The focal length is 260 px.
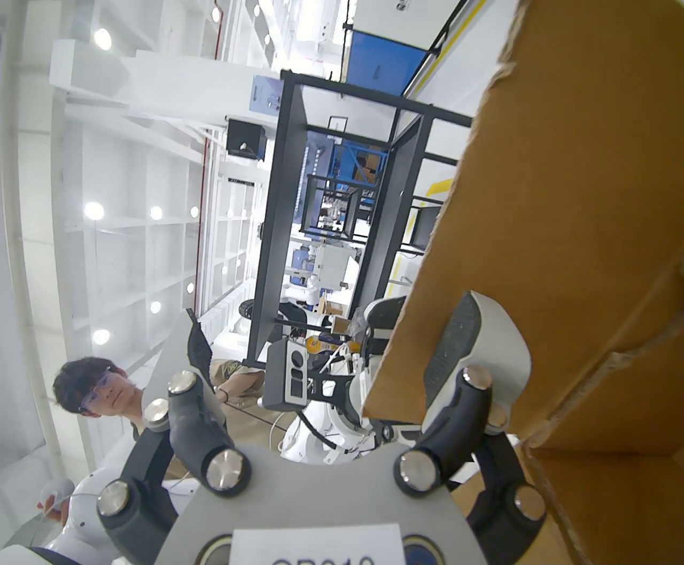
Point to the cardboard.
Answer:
[561,186]

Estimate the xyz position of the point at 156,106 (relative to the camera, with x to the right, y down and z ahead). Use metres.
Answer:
(-2.225, -2.186, 3.203)

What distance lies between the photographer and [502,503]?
6.1 cm

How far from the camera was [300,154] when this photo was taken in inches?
30.54

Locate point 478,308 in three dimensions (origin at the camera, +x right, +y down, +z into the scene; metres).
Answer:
(0.049, 0.011, 0.085)

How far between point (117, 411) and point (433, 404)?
1.122 meters

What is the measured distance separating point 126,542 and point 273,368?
0.194 meters

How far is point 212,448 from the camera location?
0.063 metres

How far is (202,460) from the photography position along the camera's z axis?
6.0cm

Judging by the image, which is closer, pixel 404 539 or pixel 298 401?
pixel 404 539

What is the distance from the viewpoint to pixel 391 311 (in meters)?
0.232

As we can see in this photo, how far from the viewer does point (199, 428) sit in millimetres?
67

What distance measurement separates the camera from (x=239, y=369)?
0.873 meters

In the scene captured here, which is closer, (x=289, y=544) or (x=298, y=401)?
(x=289, y=544)

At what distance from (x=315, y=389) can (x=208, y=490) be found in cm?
23.2

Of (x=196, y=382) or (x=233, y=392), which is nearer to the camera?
(x=196, y=382)

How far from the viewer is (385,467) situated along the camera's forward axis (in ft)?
0.198

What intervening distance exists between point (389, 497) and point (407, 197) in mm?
665
